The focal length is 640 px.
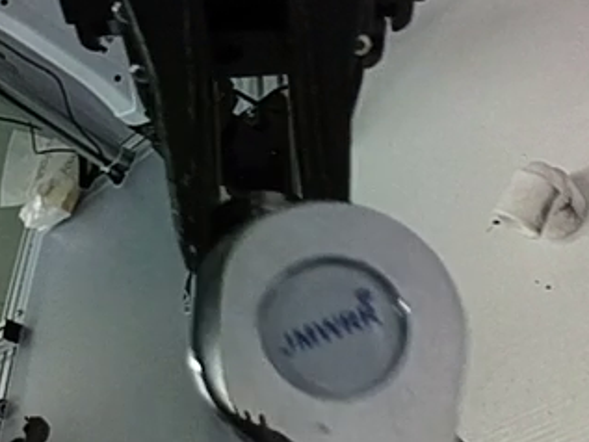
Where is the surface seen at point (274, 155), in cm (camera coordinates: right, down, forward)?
(-0.4, -1.2, 11.8)

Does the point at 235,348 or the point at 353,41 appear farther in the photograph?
the point at 353,41

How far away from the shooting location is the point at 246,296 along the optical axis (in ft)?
0.22

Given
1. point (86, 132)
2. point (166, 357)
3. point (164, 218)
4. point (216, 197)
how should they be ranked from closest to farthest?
point (216, 197) → point (166, 357) → point (164, 218) → point (86, 132)

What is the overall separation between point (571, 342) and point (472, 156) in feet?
0.57

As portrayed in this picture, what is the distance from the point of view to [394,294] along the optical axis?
0.233ft

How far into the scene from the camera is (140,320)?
0.66m

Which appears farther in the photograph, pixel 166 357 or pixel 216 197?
pixel 166 357

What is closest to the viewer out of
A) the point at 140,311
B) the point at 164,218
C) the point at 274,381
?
the point at 274,381

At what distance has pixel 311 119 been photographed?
0.12m

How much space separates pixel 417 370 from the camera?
0.07 metres

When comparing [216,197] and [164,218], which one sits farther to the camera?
[164,218]

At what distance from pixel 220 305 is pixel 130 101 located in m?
0.47

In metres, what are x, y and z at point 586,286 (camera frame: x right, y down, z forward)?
(0.179, 0.043, 0.366)

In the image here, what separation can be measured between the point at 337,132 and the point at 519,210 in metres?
0.28

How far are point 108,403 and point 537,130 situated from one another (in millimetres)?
485

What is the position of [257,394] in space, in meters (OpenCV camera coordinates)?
(-0.004, 0.018, 0.064)

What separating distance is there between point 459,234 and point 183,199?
0.37 metres

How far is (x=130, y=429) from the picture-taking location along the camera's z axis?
0.59 metres

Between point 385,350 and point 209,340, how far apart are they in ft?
0.06

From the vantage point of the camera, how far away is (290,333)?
6.7 centimetres

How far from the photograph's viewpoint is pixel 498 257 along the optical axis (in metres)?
0.42

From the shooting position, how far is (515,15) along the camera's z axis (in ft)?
1.67
